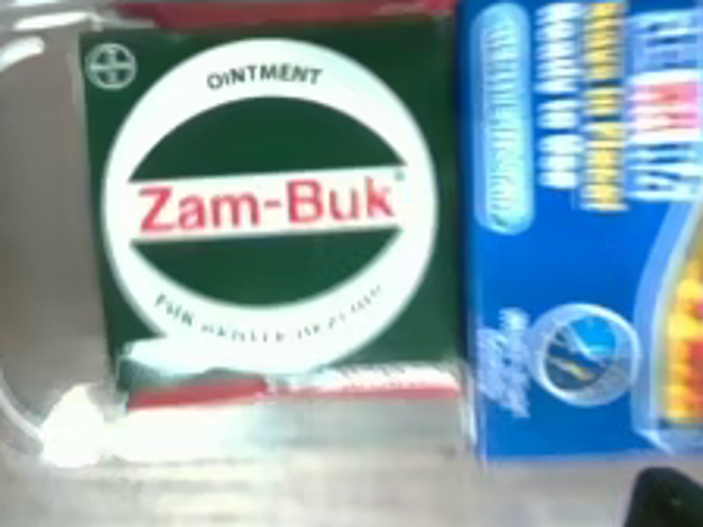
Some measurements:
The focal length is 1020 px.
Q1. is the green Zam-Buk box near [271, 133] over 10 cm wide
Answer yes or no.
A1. no

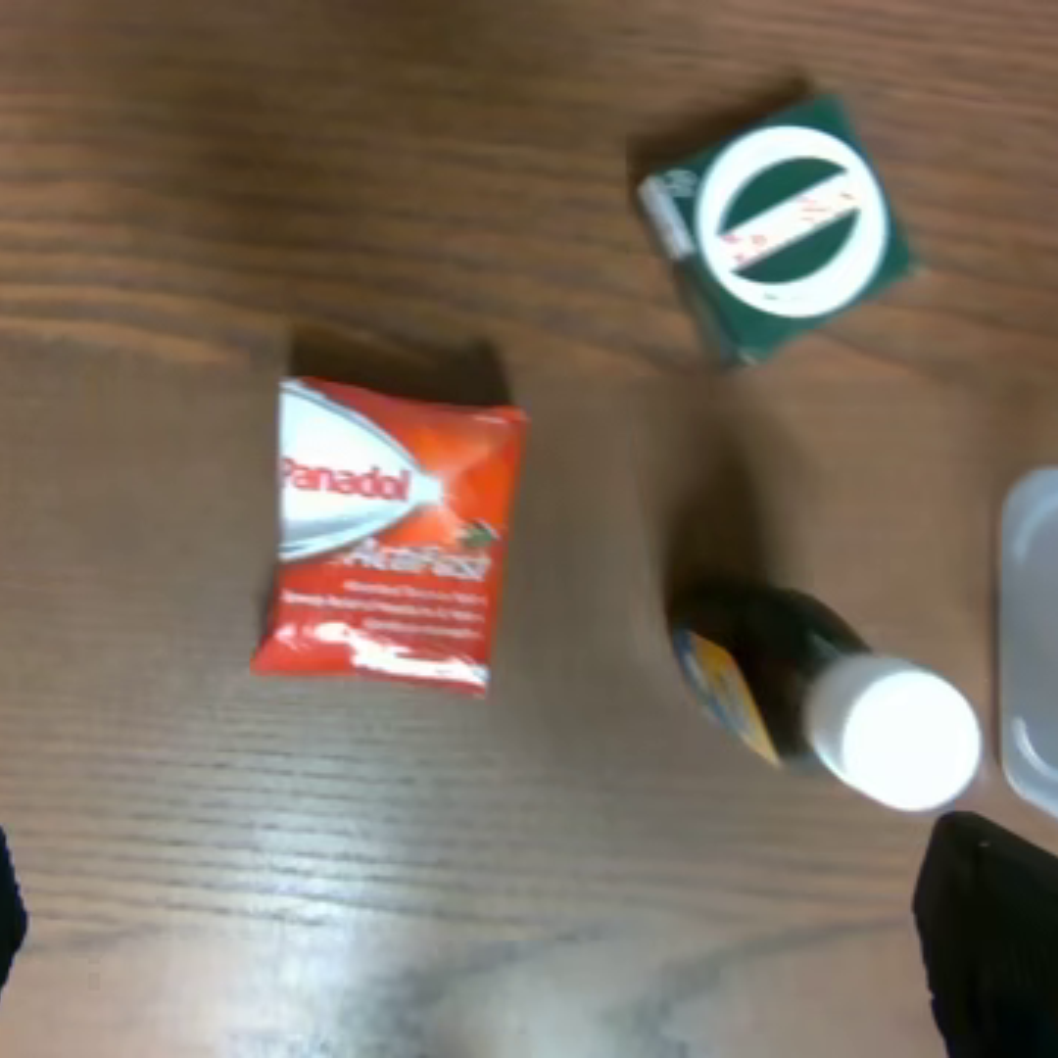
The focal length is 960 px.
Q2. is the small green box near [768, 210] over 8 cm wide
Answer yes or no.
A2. no

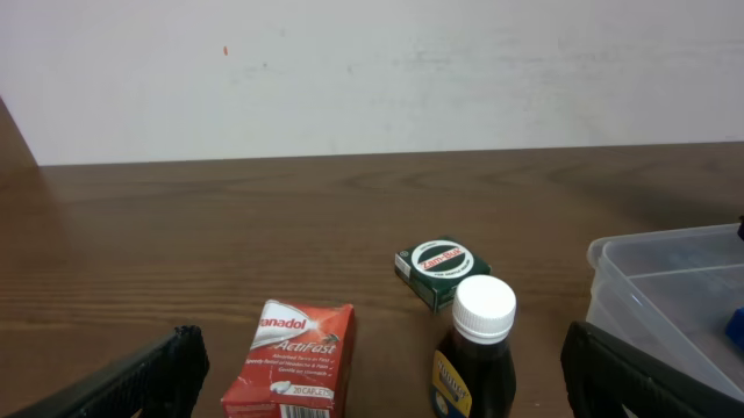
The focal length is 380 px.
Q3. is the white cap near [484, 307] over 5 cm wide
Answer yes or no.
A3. no

